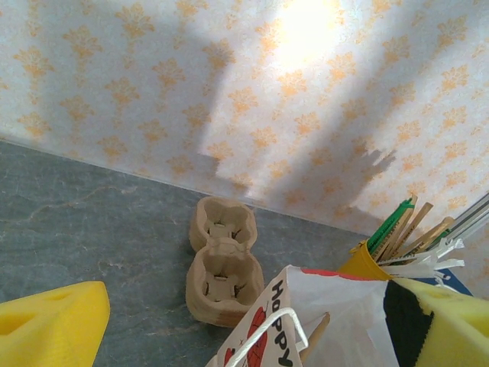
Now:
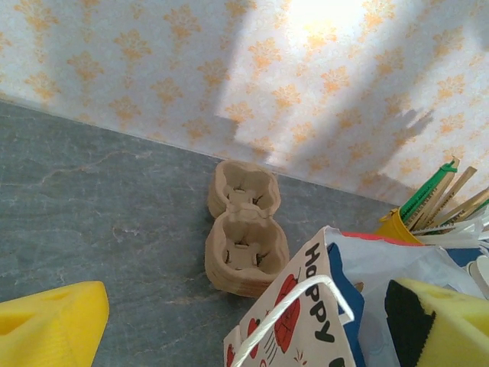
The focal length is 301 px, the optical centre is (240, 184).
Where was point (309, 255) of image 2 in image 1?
[275, 290]
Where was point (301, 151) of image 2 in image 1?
[278, 186]
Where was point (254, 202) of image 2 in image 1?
[233, 236]
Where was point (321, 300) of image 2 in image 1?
[283, 330]
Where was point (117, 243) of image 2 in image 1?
[102, 277]
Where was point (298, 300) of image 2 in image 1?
[266, 330]
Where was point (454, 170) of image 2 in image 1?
[412, 206]
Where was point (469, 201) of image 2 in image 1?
[427, 234]
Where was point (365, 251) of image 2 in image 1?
[325, 286]
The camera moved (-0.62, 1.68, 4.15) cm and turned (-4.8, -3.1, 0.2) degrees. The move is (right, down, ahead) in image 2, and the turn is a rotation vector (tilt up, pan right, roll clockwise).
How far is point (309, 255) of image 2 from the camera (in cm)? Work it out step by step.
Match in image 1: (275, 290)
Lens distortion: small
With the camera's turn undone = (275, 290) rotated by (4.8, 3.1, -0.2) degrees = (291, 263)
Shift in x = 291 − 309 = -18 px
Pixels from centre = 291 − 240 = 51 px
Depth = (focal length × move right − pixels from centre × move ahead) / shift = (301 × (-0.62) − 51 × 4.15) / (-18) = (-186.62 − 211.65) / (-18) = -398.27 / (-18) = 22.1 cm
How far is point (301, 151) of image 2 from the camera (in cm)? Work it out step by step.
Match in image 1: (278, 186)
Lens distortion: small
With the camera's turn undone = (278, 186) rotated by (4.8, 3.1, -0.2) degrees = (295, 160)
Shift in y = 160 − 151 = 9 px, too small to triangulate
Depth ≈ 66.6 cm
